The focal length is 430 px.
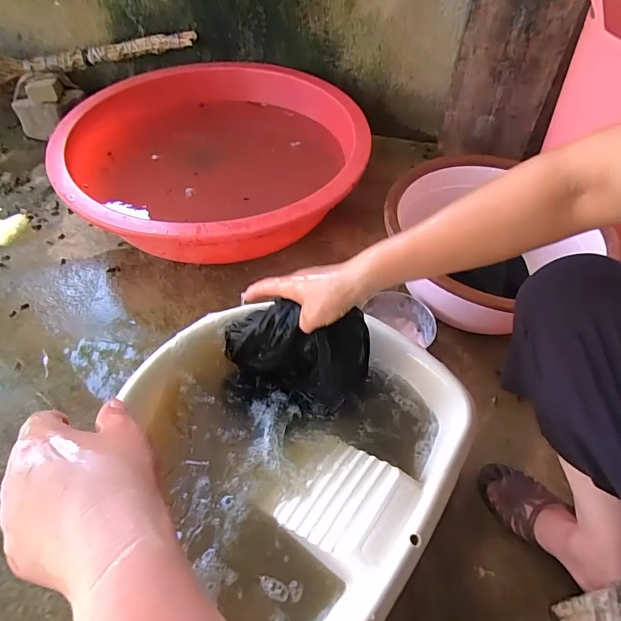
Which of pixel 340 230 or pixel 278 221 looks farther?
pixel 340 230

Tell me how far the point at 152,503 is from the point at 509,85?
116.6 centimetres

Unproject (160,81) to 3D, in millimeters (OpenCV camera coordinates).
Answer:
(-375, -572, 1071)

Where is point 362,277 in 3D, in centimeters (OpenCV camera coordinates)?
(5.0, -3.2, 41.3)

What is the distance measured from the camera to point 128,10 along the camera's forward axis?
1076 mm

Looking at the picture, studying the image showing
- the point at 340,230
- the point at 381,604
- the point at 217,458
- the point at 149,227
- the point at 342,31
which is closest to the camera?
the point at 381,604

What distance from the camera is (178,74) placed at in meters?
1.088

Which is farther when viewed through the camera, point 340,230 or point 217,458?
point 340,230

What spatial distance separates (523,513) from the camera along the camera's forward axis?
1.935 feet

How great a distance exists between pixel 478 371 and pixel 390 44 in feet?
2.789

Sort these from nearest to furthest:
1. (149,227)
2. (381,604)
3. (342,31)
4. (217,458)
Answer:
(381,604)
(217,458)
(149,227)
(342,31)

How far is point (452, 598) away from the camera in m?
0.566

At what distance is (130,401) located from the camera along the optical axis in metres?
0.550

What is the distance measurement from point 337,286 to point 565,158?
0.707 ft

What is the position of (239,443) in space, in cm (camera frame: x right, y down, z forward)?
(-9.1, 17.1, 55.3)

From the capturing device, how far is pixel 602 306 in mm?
413

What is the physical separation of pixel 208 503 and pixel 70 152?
0.834 m

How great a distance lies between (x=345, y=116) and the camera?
1019 millimetres

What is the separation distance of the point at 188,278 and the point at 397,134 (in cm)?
76.6

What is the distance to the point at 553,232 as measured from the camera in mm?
361

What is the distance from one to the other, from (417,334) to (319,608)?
0.478 meters

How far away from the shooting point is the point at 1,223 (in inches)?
38.80

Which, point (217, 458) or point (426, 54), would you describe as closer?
point (217, 458)
